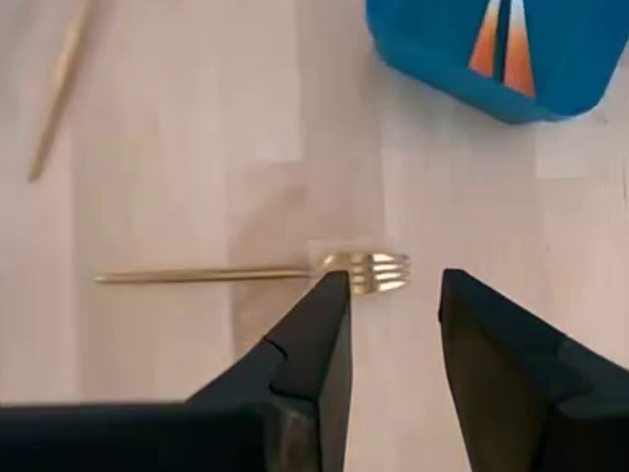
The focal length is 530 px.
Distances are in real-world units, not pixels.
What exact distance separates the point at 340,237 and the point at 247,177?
67 millimetres

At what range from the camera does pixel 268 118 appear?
32.0 centimetres

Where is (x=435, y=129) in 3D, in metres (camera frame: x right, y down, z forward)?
(0.074, -0.065, 0.316)

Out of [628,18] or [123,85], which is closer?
[628,18]

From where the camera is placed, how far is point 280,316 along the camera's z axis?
31.9cm

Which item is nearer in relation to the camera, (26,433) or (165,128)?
(26,433)

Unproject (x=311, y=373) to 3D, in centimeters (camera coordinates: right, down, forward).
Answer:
(0.0, 1.7, 6.6)

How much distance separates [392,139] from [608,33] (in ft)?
0.424

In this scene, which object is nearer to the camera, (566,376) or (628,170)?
(566,376)

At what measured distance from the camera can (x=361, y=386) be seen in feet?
1.035

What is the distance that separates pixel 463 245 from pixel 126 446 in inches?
11.69

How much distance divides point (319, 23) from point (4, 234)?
230 millimetres

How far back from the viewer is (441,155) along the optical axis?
1.037ft

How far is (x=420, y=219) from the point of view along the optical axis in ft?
1.037

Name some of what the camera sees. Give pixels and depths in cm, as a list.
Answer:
- blue bin [579,22]: 31.1 cm

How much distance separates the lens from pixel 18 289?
1.066ft

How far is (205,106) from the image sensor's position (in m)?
0.322

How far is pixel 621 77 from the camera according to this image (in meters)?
0.312
